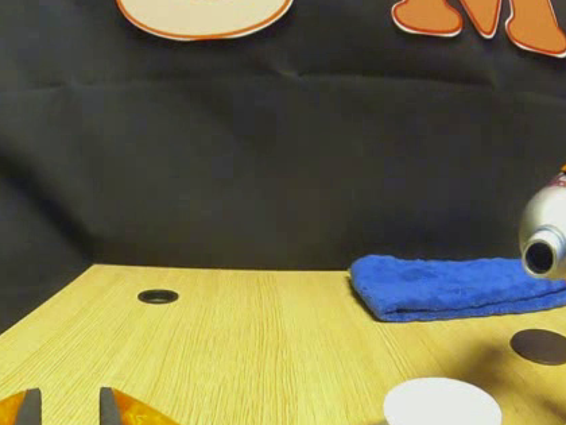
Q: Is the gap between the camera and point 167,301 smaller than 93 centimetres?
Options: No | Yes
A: Yes
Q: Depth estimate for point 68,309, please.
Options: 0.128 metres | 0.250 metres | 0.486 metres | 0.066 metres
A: 0.486 metres
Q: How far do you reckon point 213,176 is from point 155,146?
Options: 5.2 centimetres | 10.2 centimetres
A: 10.2 centimetres
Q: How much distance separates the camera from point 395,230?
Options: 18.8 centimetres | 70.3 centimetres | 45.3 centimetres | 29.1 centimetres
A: 70.3 centimetres
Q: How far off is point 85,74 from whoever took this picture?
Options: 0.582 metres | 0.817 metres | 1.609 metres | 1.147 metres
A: 0.582 metres
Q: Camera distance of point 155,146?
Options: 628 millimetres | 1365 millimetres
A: 628 millimetres
